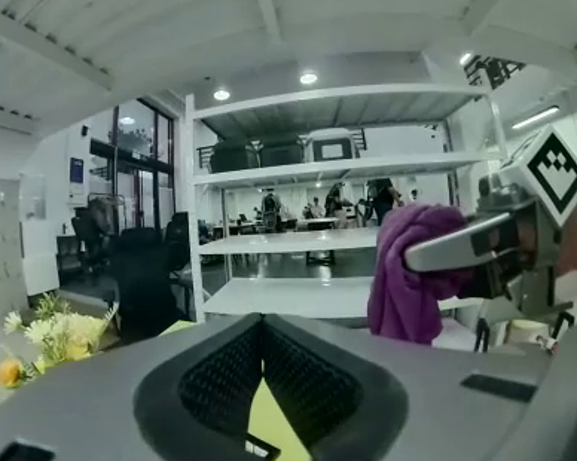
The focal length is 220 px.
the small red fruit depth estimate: small red fruit not found
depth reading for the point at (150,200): 545 cm
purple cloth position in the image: (403,299)
